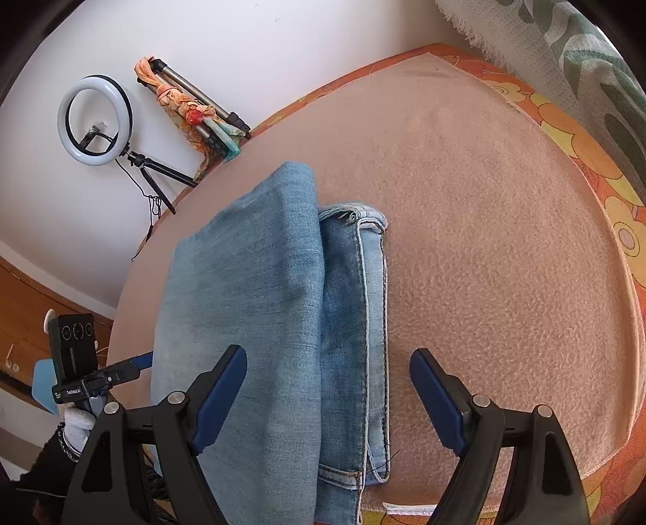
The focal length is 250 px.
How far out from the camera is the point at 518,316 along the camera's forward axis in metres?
0.095

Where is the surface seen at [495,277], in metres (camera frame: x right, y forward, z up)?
(0.090, 0.110, 0.001)

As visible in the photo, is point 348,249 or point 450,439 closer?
point 450,439

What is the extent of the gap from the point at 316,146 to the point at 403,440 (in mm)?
294

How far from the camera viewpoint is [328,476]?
96 millimetres

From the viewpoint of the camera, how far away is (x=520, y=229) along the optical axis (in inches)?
4.29

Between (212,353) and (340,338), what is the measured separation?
100mm

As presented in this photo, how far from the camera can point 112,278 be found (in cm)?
84.5

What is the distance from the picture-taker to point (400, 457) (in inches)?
3.81

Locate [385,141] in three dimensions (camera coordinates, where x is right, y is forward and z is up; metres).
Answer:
(0.057, 0.203, 0.129)

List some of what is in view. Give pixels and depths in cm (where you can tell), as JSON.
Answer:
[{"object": "orange floral cloth", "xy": [565, 133]}, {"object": "table", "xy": [505, 263], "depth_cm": 10.9}]

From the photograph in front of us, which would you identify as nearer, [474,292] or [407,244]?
[474,292]

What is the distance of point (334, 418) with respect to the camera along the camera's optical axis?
0.109 metres

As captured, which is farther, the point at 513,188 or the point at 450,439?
the point at 513,188

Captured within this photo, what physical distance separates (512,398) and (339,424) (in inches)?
3.35

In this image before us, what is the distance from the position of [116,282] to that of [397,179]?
1257 millimetres

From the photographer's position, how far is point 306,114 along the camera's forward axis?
1.112 ft

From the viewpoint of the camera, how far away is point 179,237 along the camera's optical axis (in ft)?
1.335
